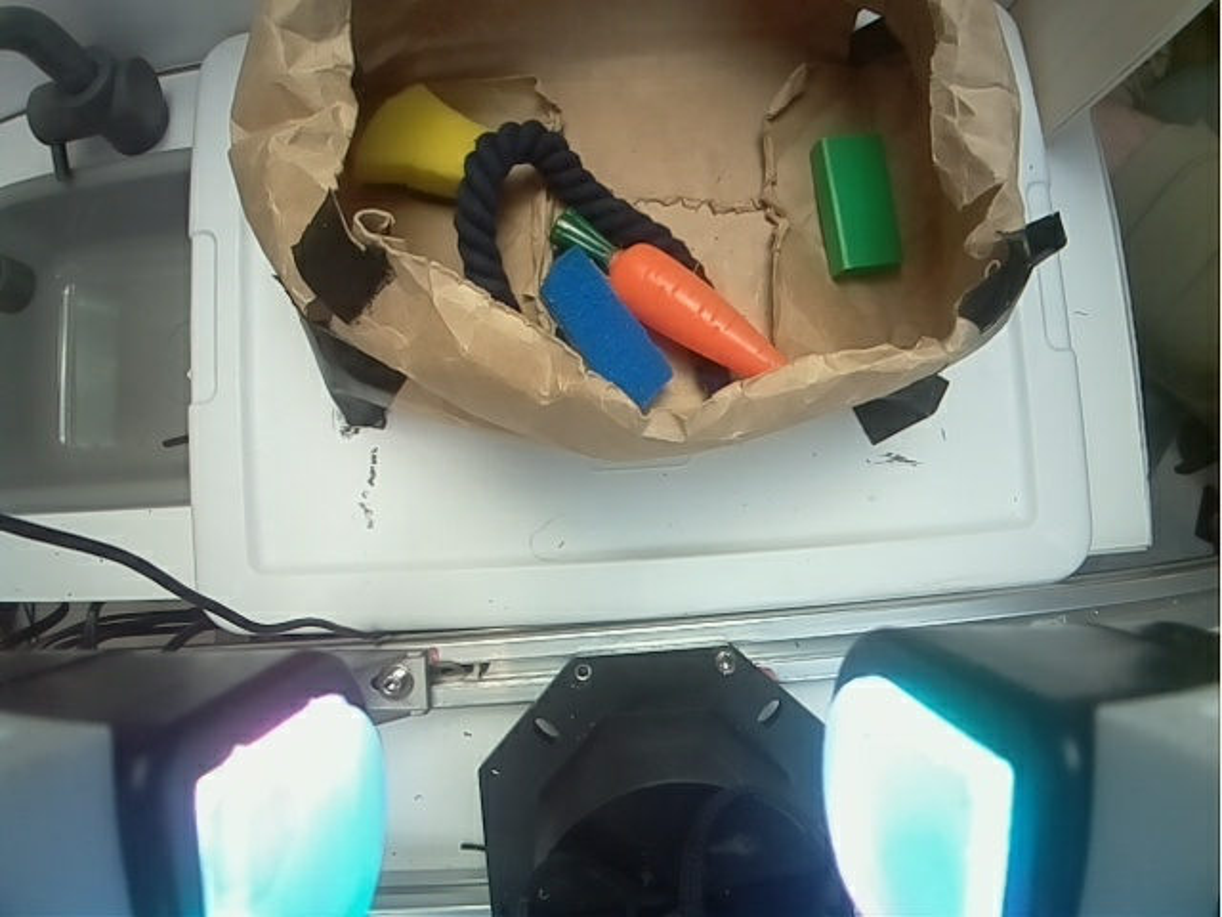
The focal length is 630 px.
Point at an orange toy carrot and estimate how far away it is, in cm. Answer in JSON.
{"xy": [659, 291], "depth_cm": 26.1}
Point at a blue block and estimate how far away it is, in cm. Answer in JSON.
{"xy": [604, 333], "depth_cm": 26.2}
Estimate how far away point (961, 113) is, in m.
0.187
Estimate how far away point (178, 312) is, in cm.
33.3
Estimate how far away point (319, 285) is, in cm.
17.4
